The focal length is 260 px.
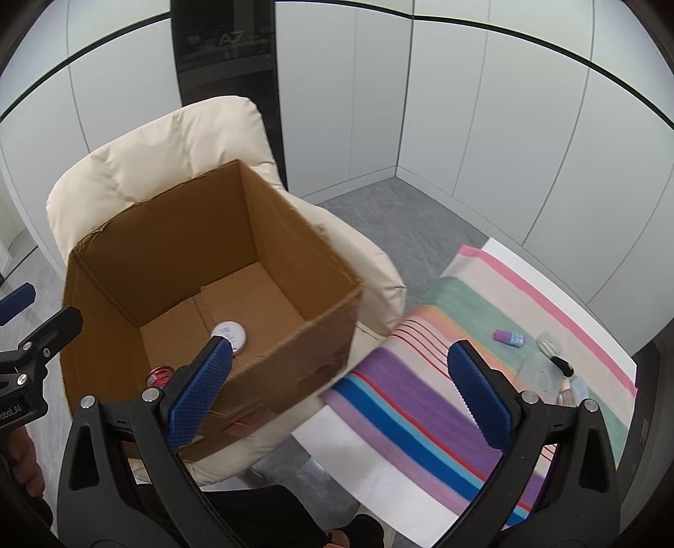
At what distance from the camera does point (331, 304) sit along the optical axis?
0.940 feet

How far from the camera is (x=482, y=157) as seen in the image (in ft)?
3.319

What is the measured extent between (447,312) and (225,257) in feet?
1.264

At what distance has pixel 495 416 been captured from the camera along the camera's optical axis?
6.1 centimetres

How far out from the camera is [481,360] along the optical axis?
83mm

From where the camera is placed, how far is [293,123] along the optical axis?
95.5cm

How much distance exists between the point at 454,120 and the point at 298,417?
1319 millimetres

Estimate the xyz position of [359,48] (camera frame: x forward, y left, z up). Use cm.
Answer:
(84.6, -9.7, 95.6)

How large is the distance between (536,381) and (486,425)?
0.335 meters

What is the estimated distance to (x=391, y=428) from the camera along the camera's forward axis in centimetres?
26.5

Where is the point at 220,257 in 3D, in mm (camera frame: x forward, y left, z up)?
(422, 204, 14)

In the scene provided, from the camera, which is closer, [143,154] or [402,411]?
[402,411]

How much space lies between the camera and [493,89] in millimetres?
776

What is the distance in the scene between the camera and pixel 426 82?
3.382 feet

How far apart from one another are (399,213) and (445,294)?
37.83 inches

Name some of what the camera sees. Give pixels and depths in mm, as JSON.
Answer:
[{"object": "white table", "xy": [371, 476], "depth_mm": 225}, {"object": "cream armchair", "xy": [169, 139], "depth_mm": 392}, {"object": "open cardboard box", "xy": [320, 337], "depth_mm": 210}, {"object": "striped cloth", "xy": [421, 380], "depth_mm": 308}, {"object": "round white compact", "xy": [233, 333], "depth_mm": 363}, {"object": "small purple bottle", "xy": [509, 337], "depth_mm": 327}]

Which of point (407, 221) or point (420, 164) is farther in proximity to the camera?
point (420, 164)
